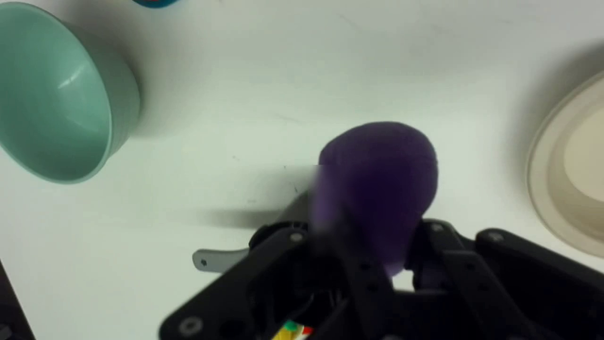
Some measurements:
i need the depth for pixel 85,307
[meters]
0.578 m
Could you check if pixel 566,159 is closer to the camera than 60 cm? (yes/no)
yes
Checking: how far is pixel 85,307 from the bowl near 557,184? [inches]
26.7 in
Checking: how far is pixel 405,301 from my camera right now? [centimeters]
9.3 cm
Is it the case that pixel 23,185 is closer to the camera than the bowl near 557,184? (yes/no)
no
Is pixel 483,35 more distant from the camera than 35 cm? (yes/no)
no
